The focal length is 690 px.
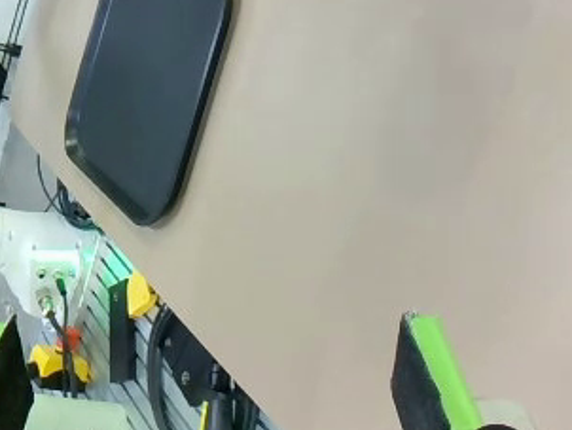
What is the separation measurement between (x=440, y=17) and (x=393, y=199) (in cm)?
11.4

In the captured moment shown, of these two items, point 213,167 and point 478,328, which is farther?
point 213,167

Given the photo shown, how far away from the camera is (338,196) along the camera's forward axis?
454 millimetres

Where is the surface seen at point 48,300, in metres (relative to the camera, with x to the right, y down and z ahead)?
(-0.393, 0.148, 1.093)

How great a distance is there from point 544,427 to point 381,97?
0.743ft

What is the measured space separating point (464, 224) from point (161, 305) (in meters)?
0.614

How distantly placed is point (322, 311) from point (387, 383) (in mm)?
73

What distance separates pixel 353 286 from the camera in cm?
43.1

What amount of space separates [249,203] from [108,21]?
41.3 cm

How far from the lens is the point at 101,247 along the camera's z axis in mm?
1089

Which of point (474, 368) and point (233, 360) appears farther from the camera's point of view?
point (233, 360)

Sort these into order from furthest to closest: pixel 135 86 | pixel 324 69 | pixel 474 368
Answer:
pixel 135 86 → pixel 324 69 → pixel 474 368

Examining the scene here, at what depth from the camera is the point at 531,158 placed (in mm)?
341

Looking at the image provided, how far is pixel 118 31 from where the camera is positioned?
31.01 inches

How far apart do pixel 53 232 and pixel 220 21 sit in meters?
0.660

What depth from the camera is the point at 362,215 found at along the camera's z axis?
17.05 inches

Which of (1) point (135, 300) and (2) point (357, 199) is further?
(1) point (135, 300)

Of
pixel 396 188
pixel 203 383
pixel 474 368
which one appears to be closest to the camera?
pixel 474 368

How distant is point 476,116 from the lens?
0.372 meters

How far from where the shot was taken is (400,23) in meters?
0.426

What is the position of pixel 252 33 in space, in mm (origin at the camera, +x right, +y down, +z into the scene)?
(-26, -152, 560)

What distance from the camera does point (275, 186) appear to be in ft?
1.666

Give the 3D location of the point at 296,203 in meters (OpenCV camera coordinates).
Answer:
(0.008, -0.008, 0.487)
